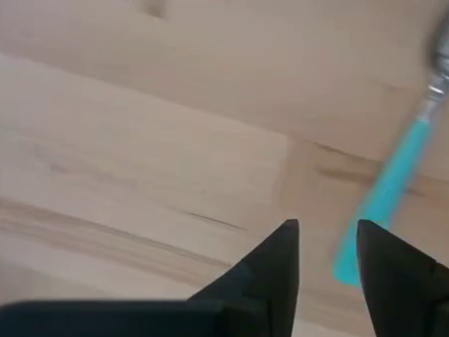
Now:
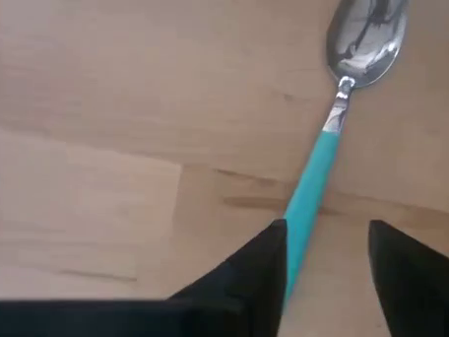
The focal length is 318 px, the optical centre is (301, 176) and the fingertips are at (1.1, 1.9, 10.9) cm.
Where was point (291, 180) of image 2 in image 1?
[381, 160]
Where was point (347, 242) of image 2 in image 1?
[424, 220]
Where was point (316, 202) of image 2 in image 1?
[398, 186]
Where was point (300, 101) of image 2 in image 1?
[401, 92]
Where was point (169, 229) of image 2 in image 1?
[274, 190]
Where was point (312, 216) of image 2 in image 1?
[393, 197]
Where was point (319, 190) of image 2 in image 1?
[402, 177]
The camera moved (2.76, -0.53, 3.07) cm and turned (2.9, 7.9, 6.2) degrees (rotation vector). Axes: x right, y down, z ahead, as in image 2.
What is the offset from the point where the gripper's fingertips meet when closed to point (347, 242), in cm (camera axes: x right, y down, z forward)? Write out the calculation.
In image 1: (424, 220)
Lens distortion: small
With the camera's turn undone = (424, 220) rotated by (-2.9, -7.9, -6.2) degrees = (381, 223)
Parallax in x = 381 − 347 = 34 px
Pixels from centre = 381 − 301 = 80 px
Depth = (focal length × move right − pixels from centre × move ahead) ÷ parallax = (318 × 2.76 − 80 × 3.07) ÷ 34 = (877.68 − 245.6) ÷ 34 = 632.08 ÷ 34 = 18.6 cm
Right of the camera = (x − centre x) × depth ÷ focal length = (347 − 301) × 18.6 ÷ 318 = 2.7 cm
Down from the camera = (y − centre y) × depth ÷ focal length = (242 − 176) × 18.6 ÷ 318 = 3.9 cm
Offset = (right, down, depth) − fingertips = (2.7, 3.9, 18.6) − (1.1, 1.9, 10.9) = (1.6, 2.0, 7.7) cm
Would closing now pinch that exact spot? no
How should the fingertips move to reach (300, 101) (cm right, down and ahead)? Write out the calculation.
In image 1: (401, 92)
Lens distortion: small
With the camera's turn undone = (401, 92) rotated by (-2.9, -7.9, -6.2) degrees = (345, 104)
Parallax in x = 345 − 300 = 45 px
Pixels from centre = 345 − 301 = 44 px
Depth = (focal length × move right − pixels from centre × move ahead) ÷ parallax = (318 × 2.76 − 44 × 3.07) ÷ 45 = (877.68 − 135.08) ÷ 45 = 742.6 ÷ 45 = 16.5 cm
Right of the camera = (x − centre x) × depth ÷ focal length = (300 − 301) × 16.5 ÷ 318 = -0.1 cm
Down from the camera = (y − centre y) × depth ÷ focal length = (101 − 176) × 16.5 ÷ 318 = -3.9 cm
Offset = (right, down, depth) − fingertips = (-0.1, -3.9, 16.5) − (1.1, 1.9, 10.9) = (-1.2, -5.8, 5.6) cm
Would closing now pinch that exact spot? no
